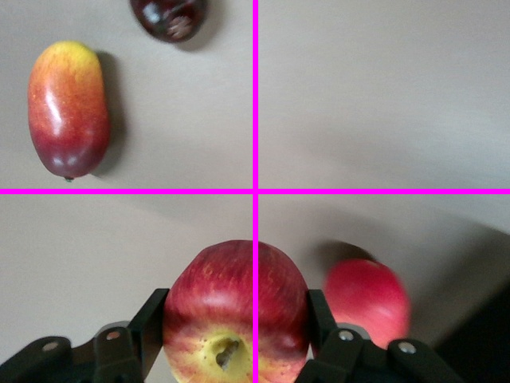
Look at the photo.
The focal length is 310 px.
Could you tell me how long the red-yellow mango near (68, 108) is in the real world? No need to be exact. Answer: ~0.11 m
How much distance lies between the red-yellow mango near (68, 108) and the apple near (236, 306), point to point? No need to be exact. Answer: ~0.23 m
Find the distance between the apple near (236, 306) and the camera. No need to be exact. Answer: ~0.12 m
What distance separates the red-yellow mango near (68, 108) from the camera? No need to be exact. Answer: ~0.26 m
